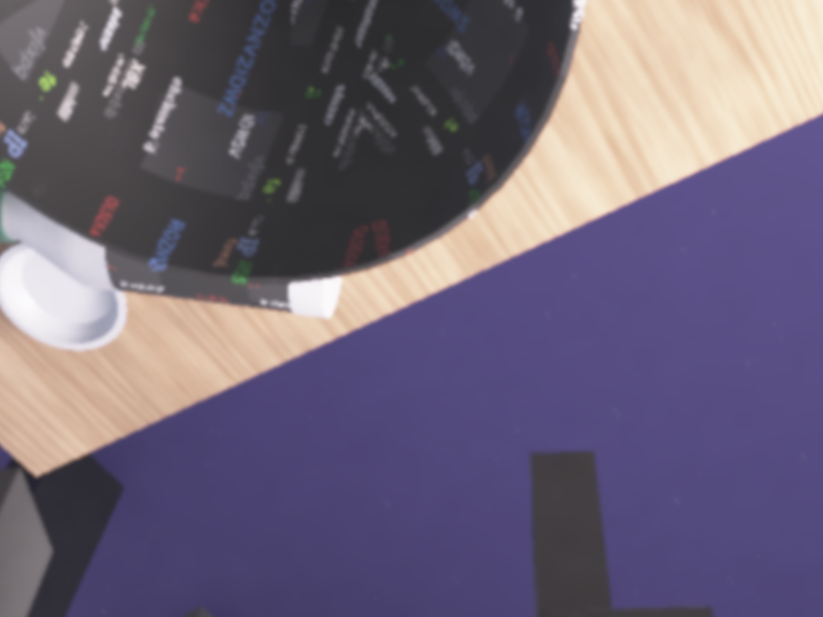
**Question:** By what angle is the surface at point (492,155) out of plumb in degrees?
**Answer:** 15 degrees.

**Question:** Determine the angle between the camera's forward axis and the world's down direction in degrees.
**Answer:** 37 degrees.

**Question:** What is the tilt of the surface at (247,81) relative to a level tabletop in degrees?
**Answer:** 51 degrees.

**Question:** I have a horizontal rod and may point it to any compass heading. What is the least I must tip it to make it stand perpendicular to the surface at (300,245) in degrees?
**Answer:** 16 degrees.

